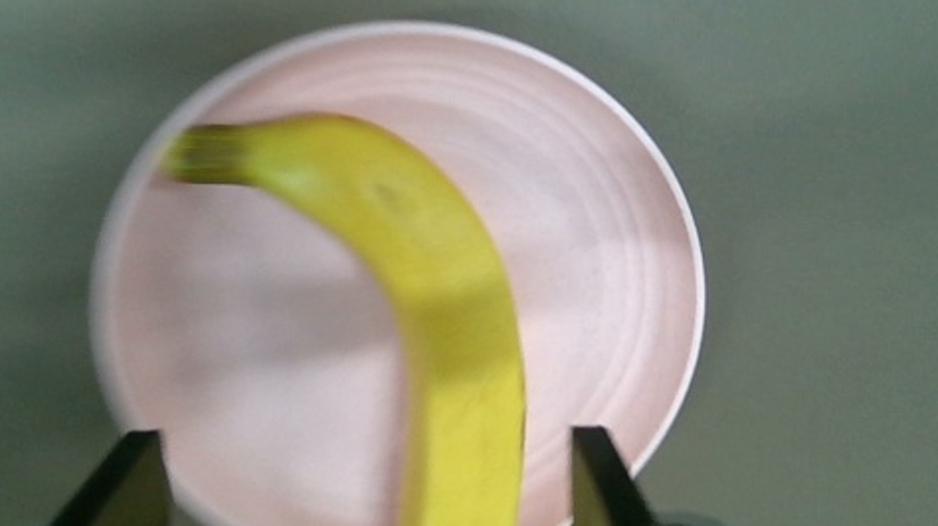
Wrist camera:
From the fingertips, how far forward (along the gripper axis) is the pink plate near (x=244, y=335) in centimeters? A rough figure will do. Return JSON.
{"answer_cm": 10}
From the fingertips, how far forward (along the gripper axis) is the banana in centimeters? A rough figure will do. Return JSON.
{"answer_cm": 7}
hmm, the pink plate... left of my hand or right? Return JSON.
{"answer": "left"}
